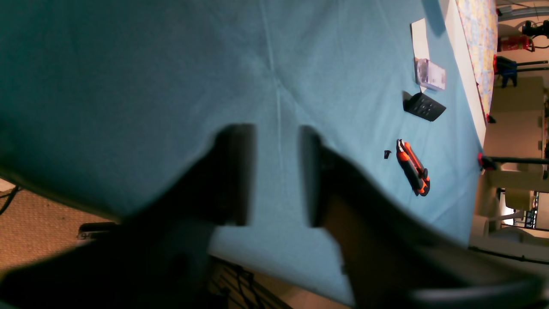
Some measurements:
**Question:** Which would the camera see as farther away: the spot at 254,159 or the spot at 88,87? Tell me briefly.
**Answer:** The spot at 254,159 is farther.

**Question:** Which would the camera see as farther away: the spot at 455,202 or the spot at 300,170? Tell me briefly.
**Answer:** The spot at 455,202 is farther.

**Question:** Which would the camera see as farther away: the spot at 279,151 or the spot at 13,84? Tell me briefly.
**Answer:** The spot at 279,151 is farther.

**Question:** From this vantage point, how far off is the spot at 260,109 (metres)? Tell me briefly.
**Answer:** It's about 0.228 m away.

